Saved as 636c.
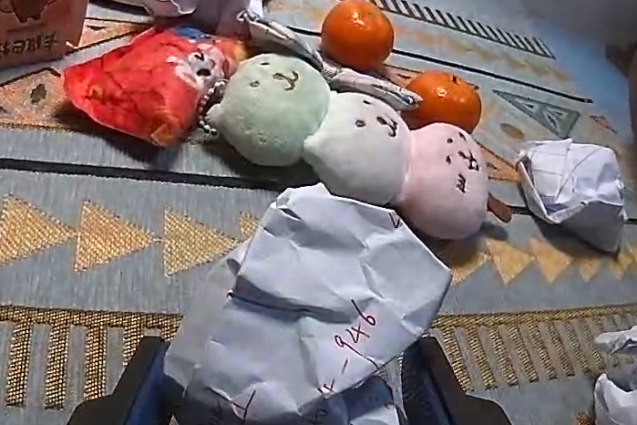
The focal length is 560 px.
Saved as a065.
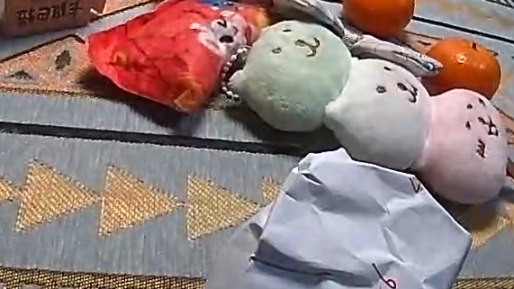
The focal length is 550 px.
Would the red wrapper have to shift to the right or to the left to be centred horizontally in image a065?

Right

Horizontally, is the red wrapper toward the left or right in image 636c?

Left

